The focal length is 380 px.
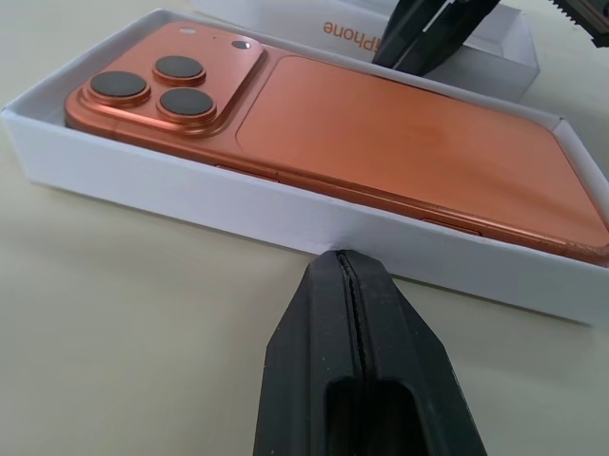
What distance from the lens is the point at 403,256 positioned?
0.09 meters

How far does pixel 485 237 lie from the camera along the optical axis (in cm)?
8.7

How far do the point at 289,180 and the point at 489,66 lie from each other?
14.1cm

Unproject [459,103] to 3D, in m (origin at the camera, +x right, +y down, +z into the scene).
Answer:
(0.058, -0.048, 0.140)

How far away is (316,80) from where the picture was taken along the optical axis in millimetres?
129

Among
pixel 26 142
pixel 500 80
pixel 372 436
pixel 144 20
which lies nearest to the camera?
pixel 372 436

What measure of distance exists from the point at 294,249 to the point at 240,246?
0.01m

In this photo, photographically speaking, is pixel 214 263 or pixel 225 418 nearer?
pixel 225 418

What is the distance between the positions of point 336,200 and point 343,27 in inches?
5.82

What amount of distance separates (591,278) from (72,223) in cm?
13.2

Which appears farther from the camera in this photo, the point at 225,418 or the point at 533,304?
the point at 533,304

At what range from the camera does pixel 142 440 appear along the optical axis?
0.07 meters

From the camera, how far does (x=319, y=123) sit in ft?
0.36

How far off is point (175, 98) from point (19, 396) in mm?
75

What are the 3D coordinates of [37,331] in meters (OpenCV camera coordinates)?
(-0.058, 0.022, 0.081)

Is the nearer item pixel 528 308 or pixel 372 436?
pixel 372 436

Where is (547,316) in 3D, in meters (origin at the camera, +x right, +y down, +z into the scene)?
(0.067, 0.024, 0.103)

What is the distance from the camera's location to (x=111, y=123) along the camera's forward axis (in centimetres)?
9.1

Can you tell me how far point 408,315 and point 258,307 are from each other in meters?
0.04

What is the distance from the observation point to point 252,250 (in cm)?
10.0

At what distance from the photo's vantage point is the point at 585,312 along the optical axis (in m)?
0.10

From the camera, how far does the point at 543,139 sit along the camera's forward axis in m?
0.14

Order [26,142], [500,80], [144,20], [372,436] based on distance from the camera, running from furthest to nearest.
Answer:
[500,80] → [144,20] → [26,142] → [372,436]
